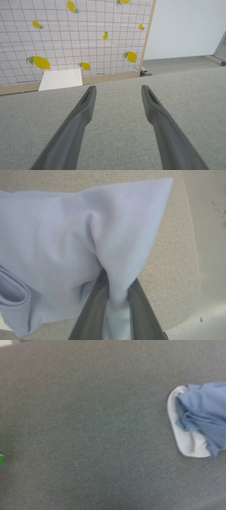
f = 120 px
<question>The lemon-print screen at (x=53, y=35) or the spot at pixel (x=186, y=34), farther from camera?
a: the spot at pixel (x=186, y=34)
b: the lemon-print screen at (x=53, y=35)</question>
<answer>a</answer>
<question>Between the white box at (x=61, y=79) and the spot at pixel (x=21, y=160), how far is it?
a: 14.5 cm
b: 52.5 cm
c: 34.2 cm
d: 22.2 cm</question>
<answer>b</answer>
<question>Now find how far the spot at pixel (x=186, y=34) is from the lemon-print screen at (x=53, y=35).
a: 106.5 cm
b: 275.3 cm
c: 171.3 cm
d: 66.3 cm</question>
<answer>a</answer>
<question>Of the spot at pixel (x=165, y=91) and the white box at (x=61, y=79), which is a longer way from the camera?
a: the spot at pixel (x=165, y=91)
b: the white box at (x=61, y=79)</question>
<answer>b</answer>
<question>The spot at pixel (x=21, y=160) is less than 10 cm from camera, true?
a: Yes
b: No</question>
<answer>b</answer>
